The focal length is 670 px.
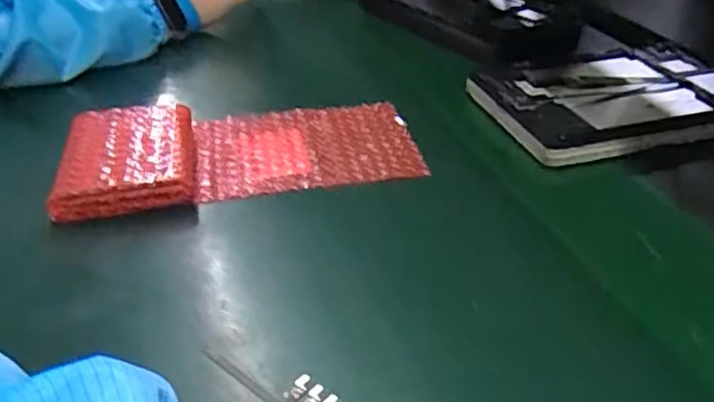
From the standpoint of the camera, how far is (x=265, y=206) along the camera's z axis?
1.612 ft

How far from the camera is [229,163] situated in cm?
53.4

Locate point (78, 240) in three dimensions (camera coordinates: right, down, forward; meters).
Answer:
(-0.194, 0.028, 0.478)

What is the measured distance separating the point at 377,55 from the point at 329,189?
1.387 ft

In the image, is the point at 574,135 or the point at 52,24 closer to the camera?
the point at 574,135

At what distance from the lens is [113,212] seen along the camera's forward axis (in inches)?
18.93

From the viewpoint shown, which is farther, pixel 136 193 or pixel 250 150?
pixel 250 150

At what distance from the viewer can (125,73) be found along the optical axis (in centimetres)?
70.2

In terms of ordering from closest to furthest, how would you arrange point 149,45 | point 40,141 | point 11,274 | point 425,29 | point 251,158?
1. point 11,274
2. point 251,158
3. point 40,141
4. point 149,45
5. point 425,29

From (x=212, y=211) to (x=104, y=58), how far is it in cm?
28.0

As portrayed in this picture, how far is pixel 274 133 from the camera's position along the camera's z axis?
56.9 centimetres

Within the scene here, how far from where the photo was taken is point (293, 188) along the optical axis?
20.22 inches

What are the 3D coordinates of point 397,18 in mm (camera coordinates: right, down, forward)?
(51, -228, 836)

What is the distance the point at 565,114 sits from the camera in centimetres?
58.0

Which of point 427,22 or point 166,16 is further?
point 427,22

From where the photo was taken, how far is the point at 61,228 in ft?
1.58

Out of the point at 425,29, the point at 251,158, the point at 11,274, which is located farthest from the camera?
the point at 425,29

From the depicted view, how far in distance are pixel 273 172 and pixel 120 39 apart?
272 millimetres

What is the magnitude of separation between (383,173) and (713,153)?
1.082 ft

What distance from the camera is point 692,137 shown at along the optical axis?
1.933ft

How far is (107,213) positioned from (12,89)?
0.24 metres

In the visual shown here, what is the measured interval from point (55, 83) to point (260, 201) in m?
0.30

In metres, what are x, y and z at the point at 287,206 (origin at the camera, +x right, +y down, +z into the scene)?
(-0.050, 0.004, 0.494)
